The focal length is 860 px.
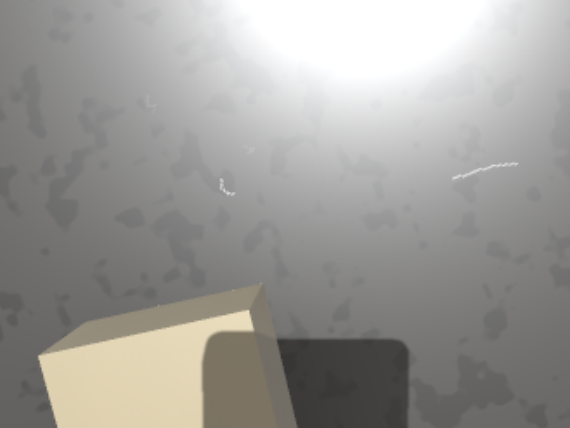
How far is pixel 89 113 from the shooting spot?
24.7cm

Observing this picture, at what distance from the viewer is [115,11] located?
0.244 m

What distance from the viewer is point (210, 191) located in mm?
247

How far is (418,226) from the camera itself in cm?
24.4

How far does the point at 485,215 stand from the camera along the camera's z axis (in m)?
0.242
